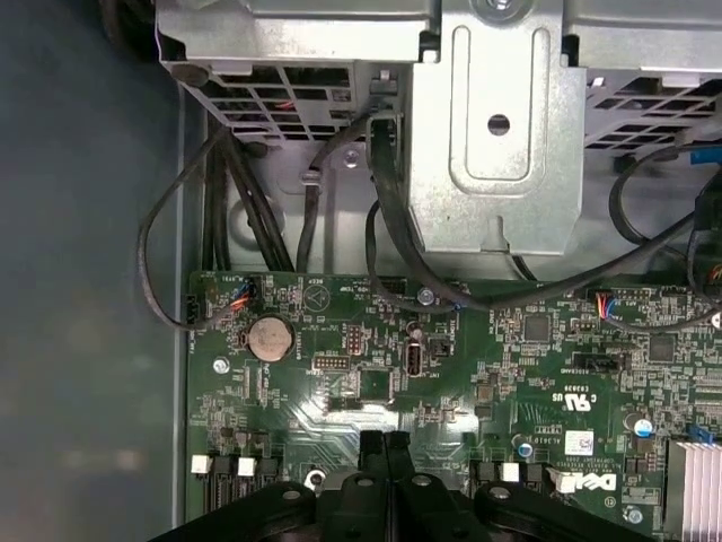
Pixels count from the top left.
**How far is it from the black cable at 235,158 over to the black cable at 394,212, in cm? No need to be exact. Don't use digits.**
eleven centimetres

